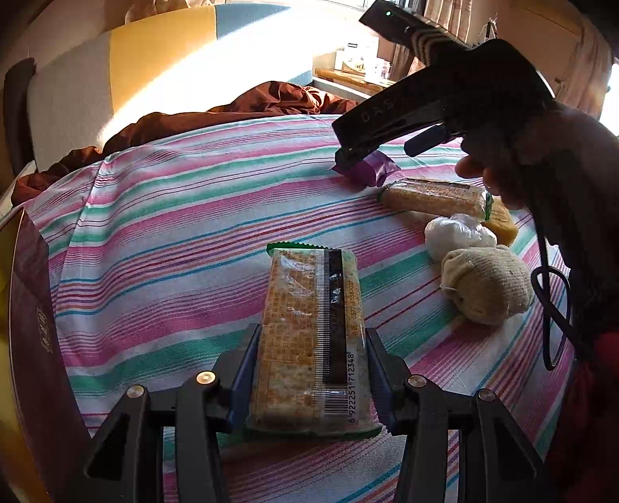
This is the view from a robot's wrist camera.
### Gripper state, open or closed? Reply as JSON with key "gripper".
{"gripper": "open"}

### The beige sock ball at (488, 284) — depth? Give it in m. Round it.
0.12

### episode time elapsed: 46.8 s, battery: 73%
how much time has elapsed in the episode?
46.8 s have elapsed in the episode.

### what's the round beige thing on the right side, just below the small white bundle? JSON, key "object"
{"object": "rolled-up beige fabric ball, like a balled sock"}

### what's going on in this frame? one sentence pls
A gripper has its jaws around a packet of crackers on a striped bedspread, while a hand at the right holds another black device near several small items.

